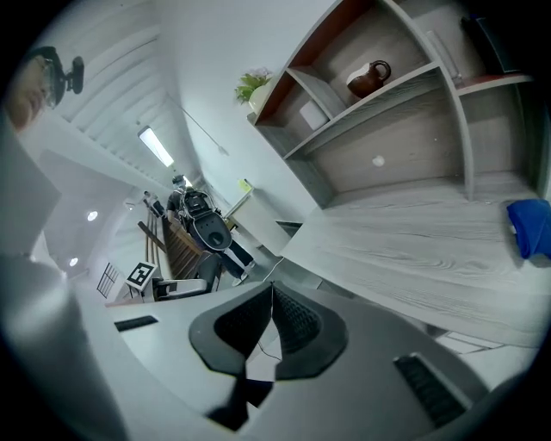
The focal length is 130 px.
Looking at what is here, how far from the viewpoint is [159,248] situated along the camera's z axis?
3.24 m

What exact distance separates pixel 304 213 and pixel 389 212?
93.5cm

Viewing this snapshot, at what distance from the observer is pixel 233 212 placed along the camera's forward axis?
1.25 metres

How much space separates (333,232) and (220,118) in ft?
4.16

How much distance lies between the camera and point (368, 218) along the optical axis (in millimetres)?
410

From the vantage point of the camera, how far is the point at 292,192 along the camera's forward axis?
1142 mm

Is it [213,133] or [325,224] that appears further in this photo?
[213,133]

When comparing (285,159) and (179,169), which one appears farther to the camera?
(179,169)

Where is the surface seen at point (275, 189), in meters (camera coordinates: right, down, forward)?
(-0.011, -0.311, 1.324)

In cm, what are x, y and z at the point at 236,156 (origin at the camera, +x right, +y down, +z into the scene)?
(-43.8, -70.1, 131.7)

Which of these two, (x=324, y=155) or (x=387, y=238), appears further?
(x=324, y=155)

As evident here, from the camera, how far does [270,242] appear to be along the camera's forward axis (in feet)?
4.59

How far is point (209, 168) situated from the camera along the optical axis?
2537mm

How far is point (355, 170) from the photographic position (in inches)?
20.29

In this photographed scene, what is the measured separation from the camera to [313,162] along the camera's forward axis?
64.4 cm

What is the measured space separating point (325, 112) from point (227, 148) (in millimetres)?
1310

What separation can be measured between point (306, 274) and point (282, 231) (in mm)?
587

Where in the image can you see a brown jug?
[368,78]
